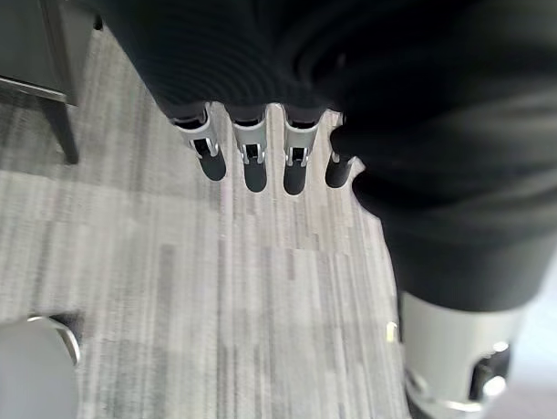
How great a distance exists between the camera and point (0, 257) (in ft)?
1.467

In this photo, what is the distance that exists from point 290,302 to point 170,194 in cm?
37.3

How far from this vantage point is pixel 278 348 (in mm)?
613

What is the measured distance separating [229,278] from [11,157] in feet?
1.478

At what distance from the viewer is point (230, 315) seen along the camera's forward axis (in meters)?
0.586

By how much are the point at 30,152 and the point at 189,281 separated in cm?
37.0

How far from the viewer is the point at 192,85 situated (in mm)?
73

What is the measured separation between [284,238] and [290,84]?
68.1 centimetres

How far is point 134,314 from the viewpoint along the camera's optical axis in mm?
503

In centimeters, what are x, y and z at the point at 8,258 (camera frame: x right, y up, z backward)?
(-43.0, -7.9, -45.2)

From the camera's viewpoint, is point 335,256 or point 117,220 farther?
point 335,256

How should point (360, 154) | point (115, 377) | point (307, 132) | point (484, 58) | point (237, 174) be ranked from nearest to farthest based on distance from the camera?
point (484, 58) < point (360, 154) < point (307, 132) < point (115, 377) < point (237, 174)

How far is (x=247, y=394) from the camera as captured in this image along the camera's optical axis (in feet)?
1.778

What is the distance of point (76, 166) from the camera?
0.560 meters

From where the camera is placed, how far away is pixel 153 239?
0.571 meters

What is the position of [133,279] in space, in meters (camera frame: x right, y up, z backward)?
(-0.270, -0.132, -0.525)

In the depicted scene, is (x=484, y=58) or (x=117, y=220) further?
(x=117, y=220)

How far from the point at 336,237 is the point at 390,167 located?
0.792 metres

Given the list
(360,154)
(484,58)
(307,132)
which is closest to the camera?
(484,58)

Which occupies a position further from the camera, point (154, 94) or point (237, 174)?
point (237, 174)

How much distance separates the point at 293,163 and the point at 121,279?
488 millimetres

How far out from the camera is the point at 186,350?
520 mm

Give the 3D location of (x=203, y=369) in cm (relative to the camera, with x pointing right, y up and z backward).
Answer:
(-14.2, -30.4, -52.2)
